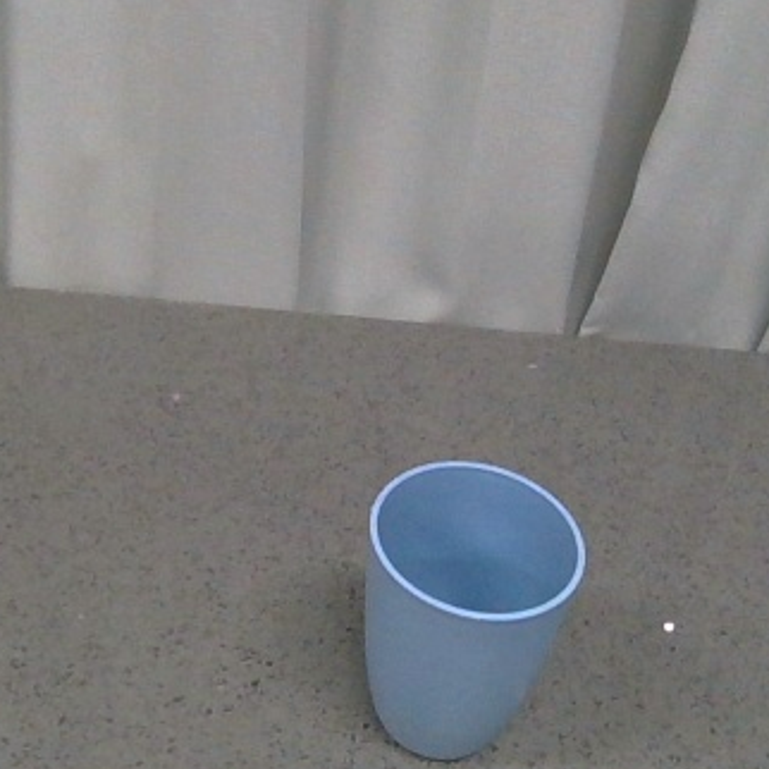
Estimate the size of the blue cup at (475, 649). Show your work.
True size ≈ 11.1 cm
Opposite edges: (475, 464), (475, 751)
Size in pixels = 751 - 464 = 287 px
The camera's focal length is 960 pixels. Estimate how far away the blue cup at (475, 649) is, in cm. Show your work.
Distance from the camera = focal length × true size / size in pixels = 960 × 11.1 / 287 = 37.1 cm
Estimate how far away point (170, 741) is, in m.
0.38
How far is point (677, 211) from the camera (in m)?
0.60
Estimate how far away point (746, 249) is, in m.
0.63
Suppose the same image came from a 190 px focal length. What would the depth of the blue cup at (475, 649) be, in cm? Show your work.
Distance from the camera = focal length × true size / size in pixels = 190 × 11.1 / 287 = 7.3 cm
